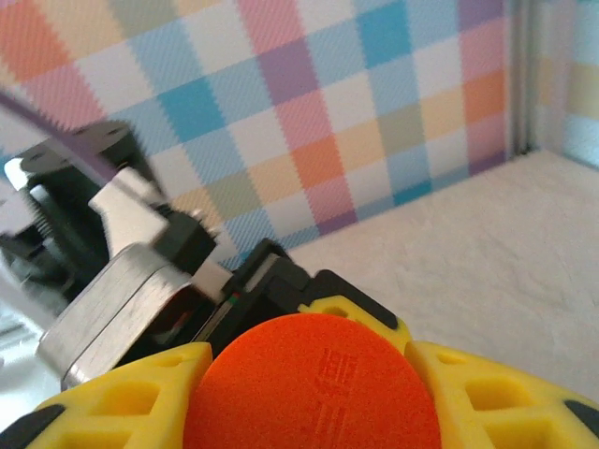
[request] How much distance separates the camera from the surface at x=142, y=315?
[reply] 3.9 inches
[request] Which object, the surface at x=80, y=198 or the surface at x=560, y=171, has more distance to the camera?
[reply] the surface at x=560, y=171
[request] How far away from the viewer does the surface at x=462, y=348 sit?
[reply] 17.5 inches
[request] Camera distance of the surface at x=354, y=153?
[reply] 28.3 inches
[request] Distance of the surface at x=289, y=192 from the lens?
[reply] 28.8 inches
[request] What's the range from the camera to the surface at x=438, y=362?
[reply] 2.9 inches
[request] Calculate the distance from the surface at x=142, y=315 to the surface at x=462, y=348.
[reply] 17.4 inches
